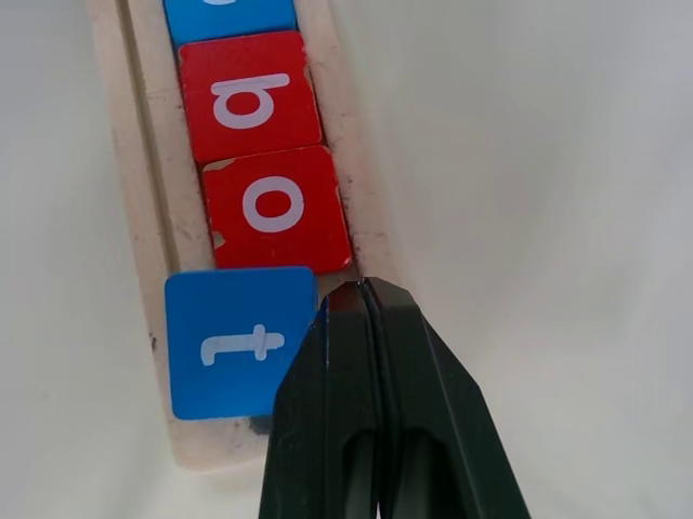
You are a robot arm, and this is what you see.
The camera depth at point column 476, row 314 is 0.109 m.
In camera coordinates, point column 301, row 300 has a depth of 0.090 m.
Point column 231, row 244 appears at a camera distance of 0.098 m.
The distance from the camera to point column 37, row 393 is 0.104 m.
Point column 225, row 425 has a depth from the camera of 0.097 m.
The distance from the camera to point column 324, row 169 comes out to 0.102 m.
The Euclidean distance from point column 100, row 80 to point column 301, row 300 measures 0.083 m.
Point column 100, row 80 lies at roughly 0.114 m from the camera.
